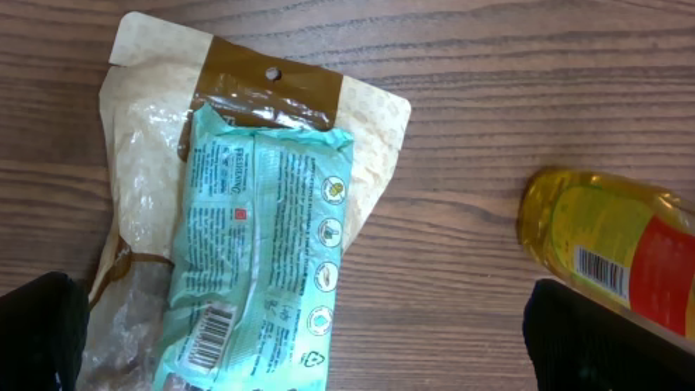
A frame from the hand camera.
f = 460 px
> Which way should the end effector shift to line up with the teal packet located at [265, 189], left or right?
Left.
> how far forward along the gripper's axis is the teal packet relative to the finger tips
(Unit: centimeters) No need to be exact.
Approx. 10 centimetres.
> how far forward along the gripper's axis is the yellow bottle relative to the finger tips
(Unit: centimeters) No need to be exact.
Approx. 10 centimetres.
> How far does the yellow bottle sit to either side of the jaws in centimeters? No need to be exact.
16 centimetres right.
